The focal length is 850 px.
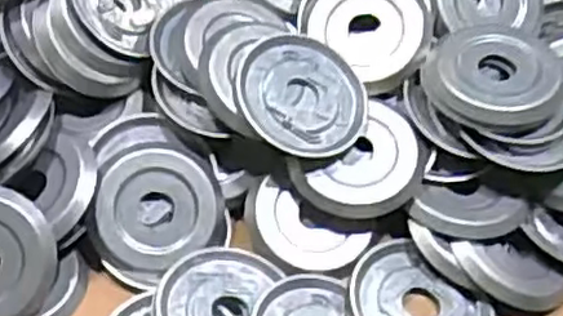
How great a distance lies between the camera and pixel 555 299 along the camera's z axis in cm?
53.6

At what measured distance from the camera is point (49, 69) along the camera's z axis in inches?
21.21

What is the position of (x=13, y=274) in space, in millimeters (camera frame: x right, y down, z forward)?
(-156, 68, 483)

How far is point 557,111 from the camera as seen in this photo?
55.7 cm

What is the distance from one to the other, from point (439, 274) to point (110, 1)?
0.917 feet

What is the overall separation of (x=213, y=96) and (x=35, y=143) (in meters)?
0.117

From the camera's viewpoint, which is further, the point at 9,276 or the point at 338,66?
the point at 338,66

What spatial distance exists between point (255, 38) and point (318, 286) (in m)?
0.165

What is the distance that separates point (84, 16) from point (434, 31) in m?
0.237

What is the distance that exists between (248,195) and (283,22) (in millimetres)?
125

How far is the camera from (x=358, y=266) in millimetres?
529

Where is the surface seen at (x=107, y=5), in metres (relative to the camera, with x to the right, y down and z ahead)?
(-0.117, -0.103, 0.563)

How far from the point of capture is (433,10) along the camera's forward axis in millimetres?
590

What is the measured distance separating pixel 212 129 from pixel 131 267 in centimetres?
10.3

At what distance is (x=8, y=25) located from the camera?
1.779 ft

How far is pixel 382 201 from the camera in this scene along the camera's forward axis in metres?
0.537

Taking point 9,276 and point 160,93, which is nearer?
point 9,276

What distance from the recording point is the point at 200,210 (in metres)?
0.531

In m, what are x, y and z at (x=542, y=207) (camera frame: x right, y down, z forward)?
(0.167, 0.031, 0.558)

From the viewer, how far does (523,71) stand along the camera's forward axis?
54.8cm
